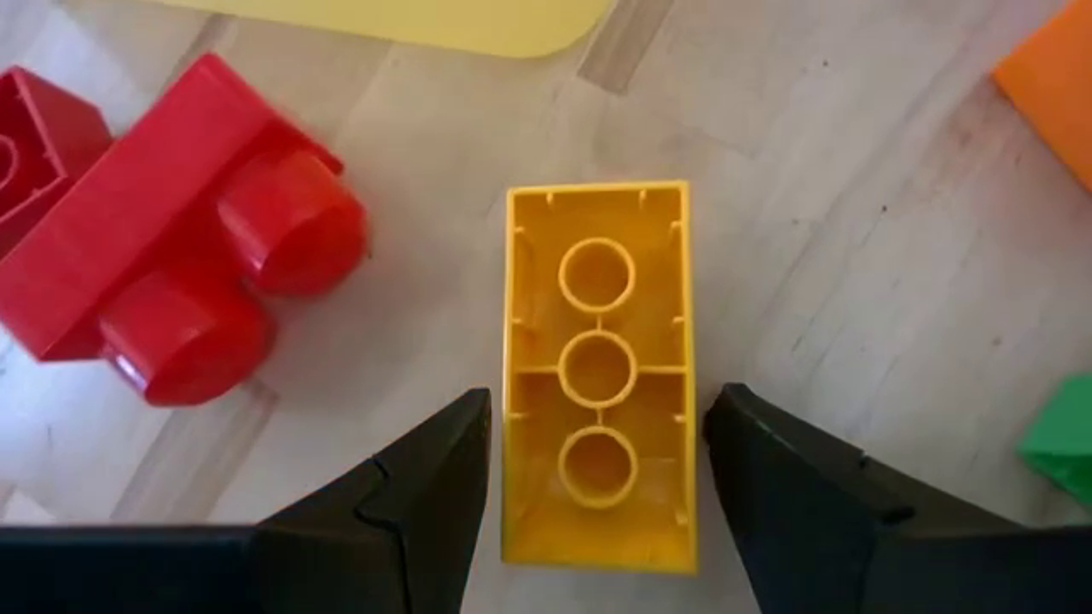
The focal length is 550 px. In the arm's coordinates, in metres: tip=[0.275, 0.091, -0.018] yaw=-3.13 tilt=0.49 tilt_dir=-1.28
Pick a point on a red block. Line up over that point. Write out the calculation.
Red block: pixel (180, 256)
Where the gripper would land: (601, 407)
Gap right in the picture: about -0.076 m
Gap up in the picture: about 0.029 m
Picture right, in the arm's axes = (cos(yaw), sin(yaw)) = (cos(-3.13), sin(-3.13)) = (-1.000, -0.012)
Picture up, in the arm's axes = (-sin(yaw), cos(yaw)) = (0.012, -1.000)
Move = gap right * picture right + gap up * picture up = -0.076 * (-1.000, -0.012) + 0.029 * (0.012, -1.000) = (0.076, -0.028) m
New position = tip + move = (0.275, 0.091) + (0.076, -0.028) = (0.351, 0.063) m
Distance to move = sqrt(0.076^2 + (-0.028)^2) = 0.081 m
Lined up already (within 0.02 m)? 0.081 >= 0.02, so no
